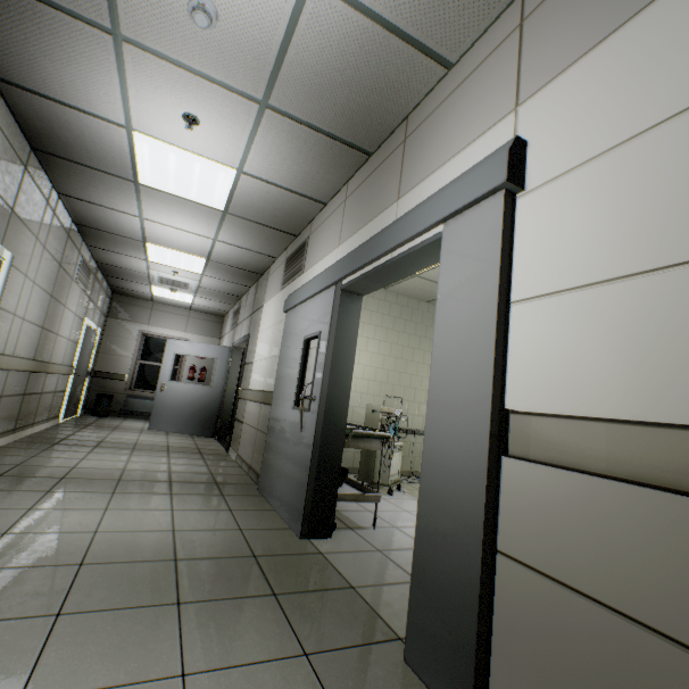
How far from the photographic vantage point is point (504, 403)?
152 centimetres

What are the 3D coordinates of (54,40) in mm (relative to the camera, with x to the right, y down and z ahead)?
(-2017, -2111, 2483)

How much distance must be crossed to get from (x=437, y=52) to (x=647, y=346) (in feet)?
7.11

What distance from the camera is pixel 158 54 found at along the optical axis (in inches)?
98.6

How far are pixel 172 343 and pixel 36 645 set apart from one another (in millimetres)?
7388

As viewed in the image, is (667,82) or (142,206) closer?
(667,82)

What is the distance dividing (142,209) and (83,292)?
3284 mm

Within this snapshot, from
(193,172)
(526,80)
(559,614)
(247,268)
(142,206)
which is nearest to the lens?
(559,614)

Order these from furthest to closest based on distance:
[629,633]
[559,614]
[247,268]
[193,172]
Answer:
1. [247,268]
2. [193,172]
3. [559,614]
4. [629,633]

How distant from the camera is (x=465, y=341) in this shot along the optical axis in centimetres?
168

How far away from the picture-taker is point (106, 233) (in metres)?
5.79

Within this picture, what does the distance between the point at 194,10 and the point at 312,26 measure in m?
0.68

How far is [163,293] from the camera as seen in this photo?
365 inches

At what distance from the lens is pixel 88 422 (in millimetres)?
7864

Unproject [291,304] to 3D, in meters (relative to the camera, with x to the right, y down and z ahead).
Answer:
(-0.62, -0.47, 4.22)

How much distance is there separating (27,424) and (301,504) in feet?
16.8

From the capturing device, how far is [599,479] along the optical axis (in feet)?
3.79

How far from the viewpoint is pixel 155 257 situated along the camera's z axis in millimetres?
6614

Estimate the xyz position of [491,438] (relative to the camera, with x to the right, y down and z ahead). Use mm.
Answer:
(588, 375, 1468)

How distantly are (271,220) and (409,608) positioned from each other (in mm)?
4271

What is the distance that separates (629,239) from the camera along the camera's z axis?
1.21 meters

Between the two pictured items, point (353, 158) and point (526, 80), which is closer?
point (526, 80)

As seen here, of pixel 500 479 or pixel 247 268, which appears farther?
pixel 247 268
